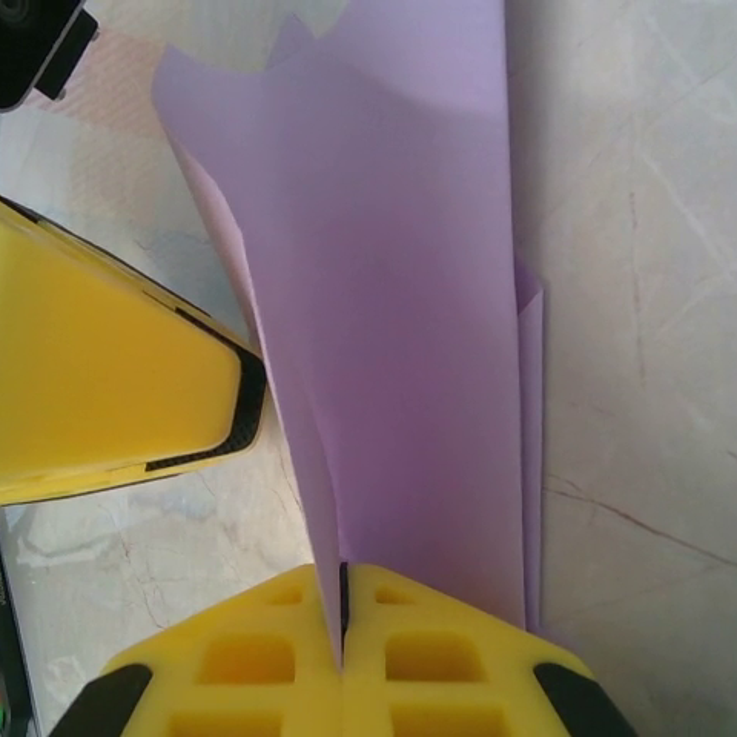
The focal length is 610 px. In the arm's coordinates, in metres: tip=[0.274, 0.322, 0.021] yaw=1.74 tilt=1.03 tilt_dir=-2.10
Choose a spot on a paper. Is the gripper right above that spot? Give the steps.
Paper: at (355, 160)
Spot straight below the gripper: (399, 586)
Gap right in the picture ≈ -0.007 m
Gap up in the picture ≈ 0.077 m
Picture right, in the arm's axes = (cos(yaw), sin(yaw)) = (cos(1.74), sin(1.74)) = (-0.168, 0.986)
Picture up, in the arm's axes = (-sin(yaw), cos(yaw)) = (-0.986, -0.168)
Move = gap right × picture right + gap up × picture up = -0.007 × (-0.168, 0.986) + 0.077 × (-0.986, -0.168) = (-0.075, -0.020) m
Target = tip + move = (0.274, 0.322) + (-0.075, -0.020) = (0.199, 0.302) m
Distance to move = √((-0.075)² + (-0.020)²) = 0.078 m
Lined up (within 0.02 m)? 0.078 ≥ 0.02, so no
